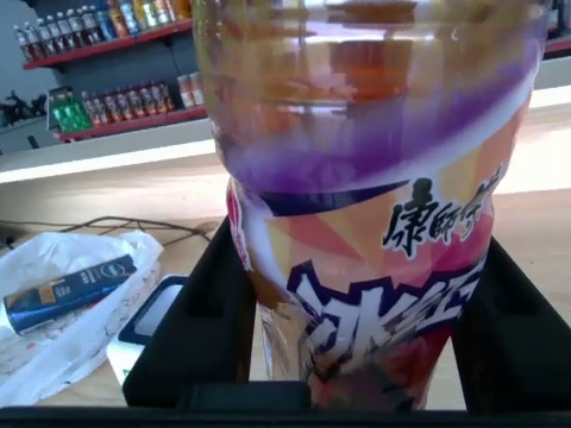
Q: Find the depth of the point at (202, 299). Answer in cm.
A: 9.0
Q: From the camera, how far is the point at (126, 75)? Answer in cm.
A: 224.3
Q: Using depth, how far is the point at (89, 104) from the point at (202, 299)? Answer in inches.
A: 93.6
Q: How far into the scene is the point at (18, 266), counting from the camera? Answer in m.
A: 0.594
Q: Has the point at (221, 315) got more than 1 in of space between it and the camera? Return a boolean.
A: true
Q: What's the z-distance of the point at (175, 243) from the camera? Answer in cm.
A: 70.4
